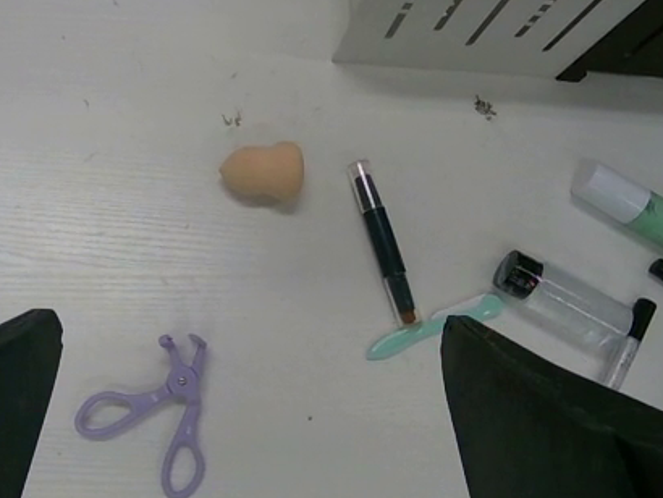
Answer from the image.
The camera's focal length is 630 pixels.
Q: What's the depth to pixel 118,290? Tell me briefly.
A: The distance between the lens and pixel 118,290 is 15.7 inches.
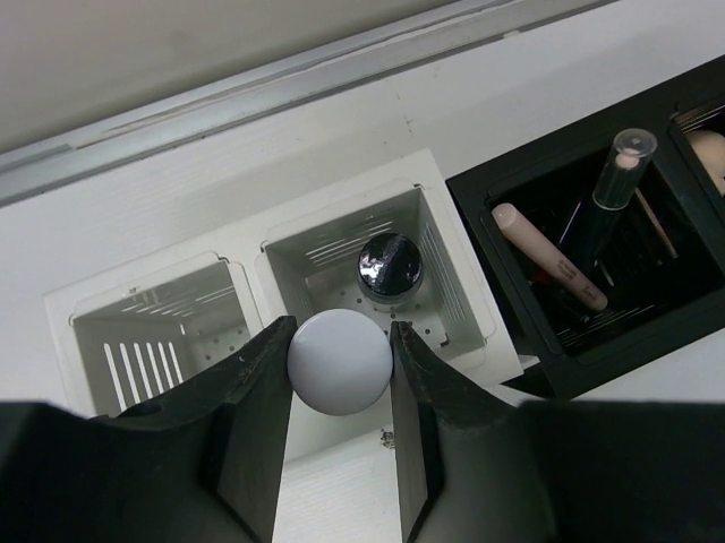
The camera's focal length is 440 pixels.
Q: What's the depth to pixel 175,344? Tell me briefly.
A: The distance between the lens and pixel 175,344 is 10.9 inches.
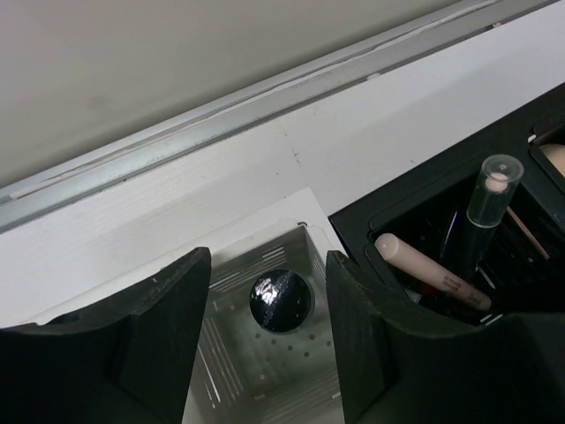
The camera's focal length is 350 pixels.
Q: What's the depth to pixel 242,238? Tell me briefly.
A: The distance between the lens and pixel 242,238 is 6.2 inches.
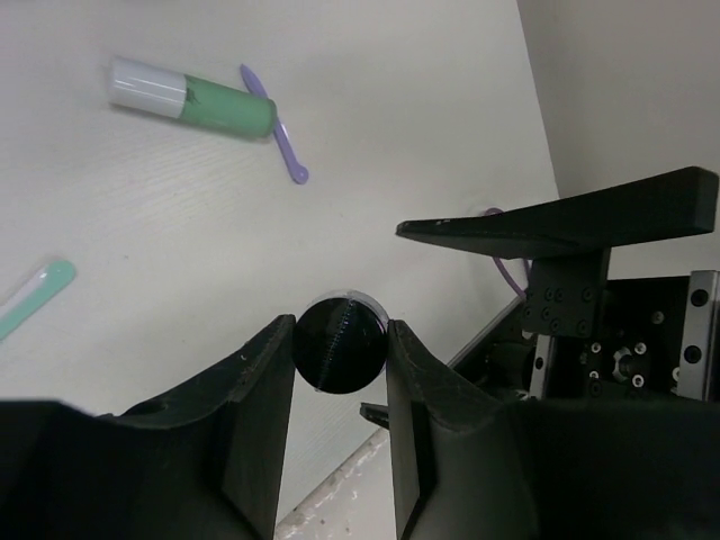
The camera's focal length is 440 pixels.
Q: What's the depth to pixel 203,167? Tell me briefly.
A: The distance between the lens and pixel 203,167 is 13.3 inches.
